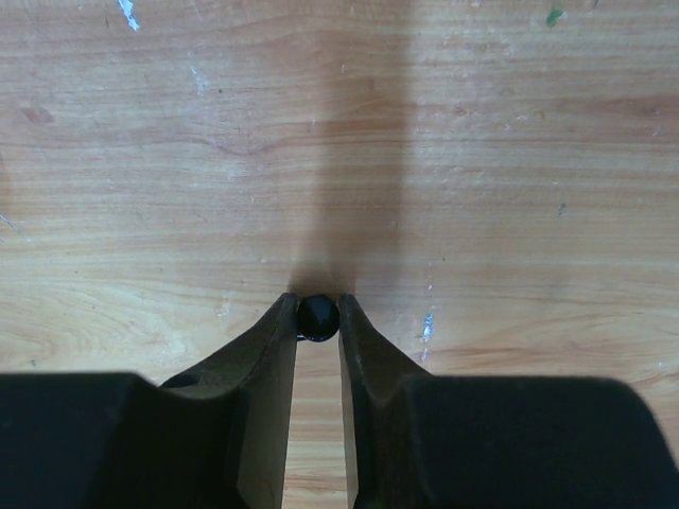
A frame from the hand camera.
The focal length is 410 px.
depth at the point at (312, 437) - 0.197 metres
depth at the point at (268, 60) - 0.108 metres
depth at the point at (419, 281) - 0.144 metres
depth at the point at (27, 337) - 0.171 metres
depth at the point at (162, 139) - 0.122 metres
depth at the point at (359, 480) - 0.069 metres
